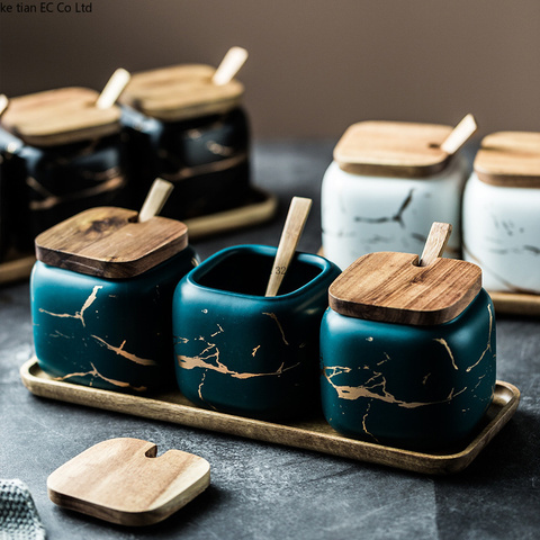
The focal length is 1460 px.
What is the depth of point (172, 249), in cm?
81.2
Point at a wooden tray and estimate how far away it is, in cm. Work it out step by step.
Pixel: (277, 431)
Opposite edges: (24, 384), (483, 444)
Apparent span = √((483 - 24)² + (444 - 384)²) = 463 px
Actual span ≈ 24.7 cm
Distance = focal length · actual span / apparent span = 1460 · 24.7 / 463 = 77.9 cm
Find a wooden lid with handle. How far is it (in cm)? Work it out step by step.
Pixel: (128, 482)
Opposite edges: (47, 485), (209, 478)
Apparent span = √((209 - 47)² + (485 - 478)²) = 162 px
Actual span ≈ 8.1 cm
Distance = focal length · actual span / apparent span = 1460 · 8.1 / 162 = 73.0 cm
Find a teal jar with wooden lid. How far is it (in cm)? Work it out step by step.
Pixel: (408, 351)
Opposite edges: (402, 446), (433, 230)
Apparent span = √((433 - 402)² + (446 - 230)²) = 218 px
Actual span ≈ 10.9 cm
Distance = focal length · actual span / apparent span = 1460 · 10.9 / 218 = 73.0 cm
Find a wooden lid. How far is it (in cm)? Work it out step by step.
Pixel: (110, 243)
Opposite edges: (36, 246), (187, 239)
Apparent span = √((187 - 36)² + (246 - 239)²) = 151 px
Actual span ≈ 8.4 cm
Distance = focal length · actual span / apparent span = 1460 · 8.4 / 151 = 81.2 cm
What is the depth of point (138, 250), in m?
0.799
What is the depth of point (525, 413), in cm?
80.6
